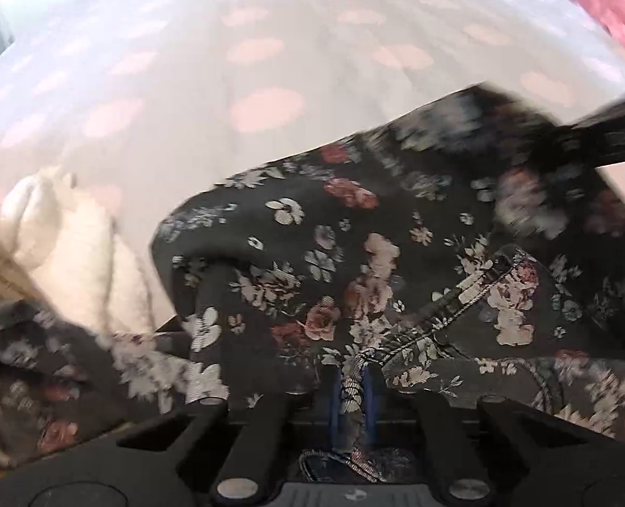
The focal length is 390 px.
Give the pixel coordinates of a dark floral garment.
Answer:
(405,255)

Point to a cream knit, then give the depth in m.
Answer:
(67, 244), 0.225 m

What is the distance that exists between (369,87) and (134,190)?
0.231m

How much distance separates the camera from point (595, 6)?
0.563 metres

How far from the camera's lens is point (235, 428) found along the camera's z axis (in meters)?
0.085

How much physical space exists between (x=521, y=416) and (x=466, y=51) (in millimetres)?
460

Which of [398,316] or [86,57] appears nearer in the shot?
[398,316]

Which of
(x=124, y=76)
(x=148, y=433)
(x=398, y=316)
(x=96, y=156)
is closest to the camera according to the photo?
(x=148, y=433)

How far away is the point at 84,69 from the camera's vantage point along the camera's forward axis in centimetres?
46.0

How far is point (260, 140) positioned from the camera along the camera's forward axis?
312 millimetres

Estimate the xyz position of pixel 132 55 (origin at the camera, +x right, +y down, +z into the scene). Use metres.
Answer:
(-0.254, -0.275, 0.457)

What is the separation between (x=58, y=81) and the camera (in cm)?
45.2

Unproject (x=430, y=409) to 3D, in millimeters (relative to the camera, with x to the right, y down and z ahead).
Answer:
(27, 37, 85)

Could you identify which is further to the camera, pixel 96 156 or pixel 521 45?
pixel 521 45

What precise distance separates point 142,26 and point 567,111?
2.045 ft

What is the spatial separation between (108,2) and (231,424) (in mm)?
1012

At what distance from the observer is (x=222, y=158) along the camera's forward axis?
0.993 ft

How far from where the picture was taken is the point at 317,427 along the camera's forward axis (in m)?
0.089

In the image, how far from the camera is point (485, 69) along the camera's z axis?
0.381 metres
